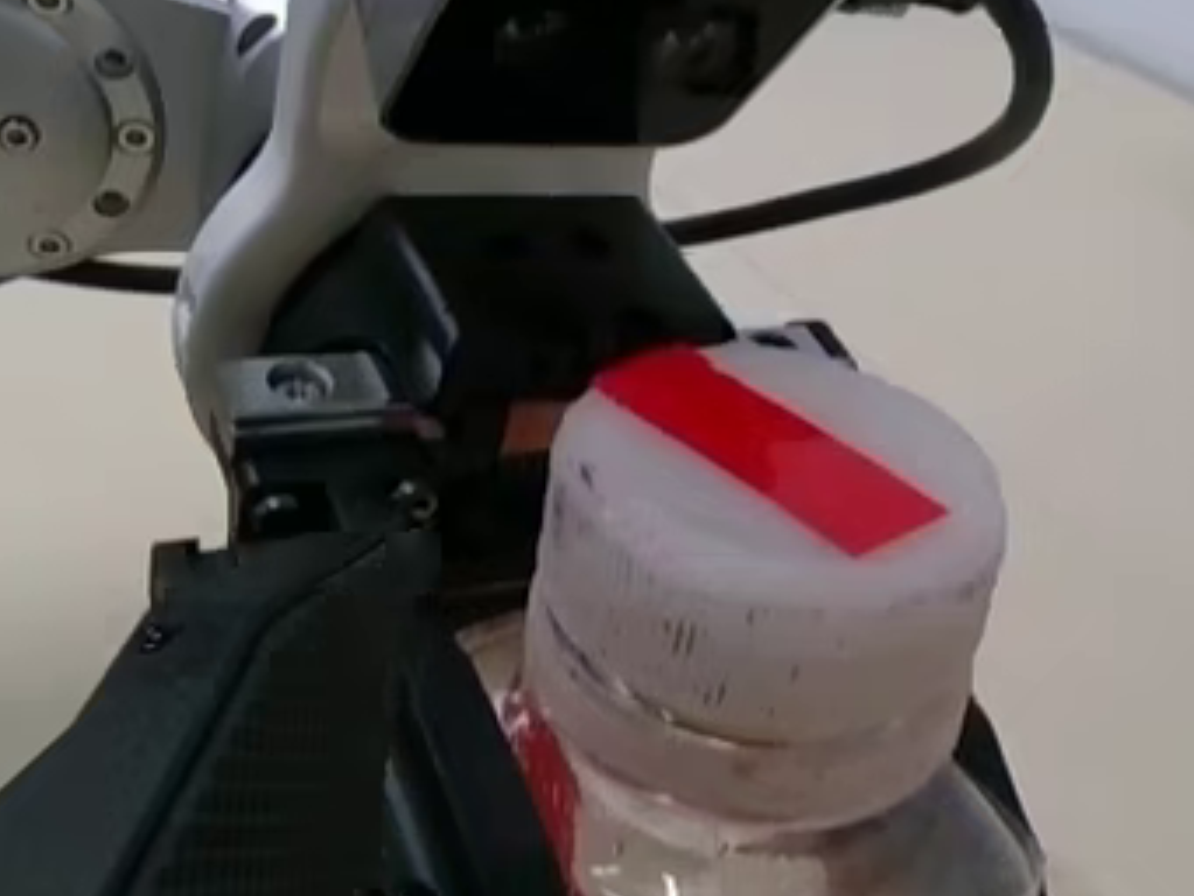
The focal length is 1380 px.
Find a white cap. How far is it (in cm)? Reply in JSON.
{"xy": [744, 666], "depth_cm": 10.5}
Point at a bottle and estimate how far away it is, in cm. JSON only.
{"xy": [772, 526], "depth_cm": 10.8}
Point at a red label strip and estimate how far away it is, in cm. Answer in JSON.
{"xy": [814, 474], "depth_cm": 11.4}
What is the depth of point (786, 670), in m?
0.105
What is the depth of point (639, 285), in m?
0.167
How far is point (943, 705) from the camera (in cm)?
11.5
